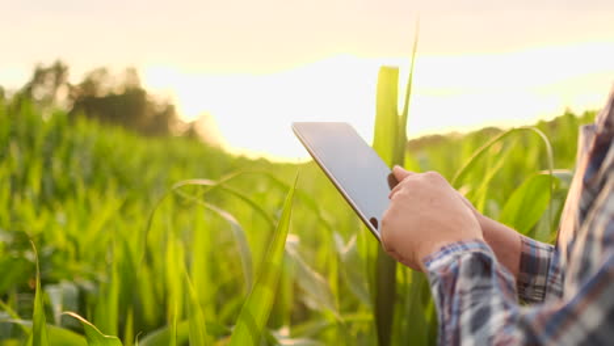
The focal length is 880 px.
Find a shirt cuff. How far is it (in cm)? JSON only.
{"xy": [455, 253], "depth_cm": 99.7}
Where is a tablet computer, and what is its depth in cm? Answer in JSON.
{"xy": [349, 168], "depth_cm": 129.9}
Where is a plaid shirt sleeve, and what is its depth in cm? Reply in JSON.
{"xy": [538, 273], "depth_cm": 120.6}
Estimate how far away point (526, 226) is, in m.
1.630
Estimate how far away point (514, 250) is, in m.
1.210
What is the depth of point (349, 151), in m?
1.339
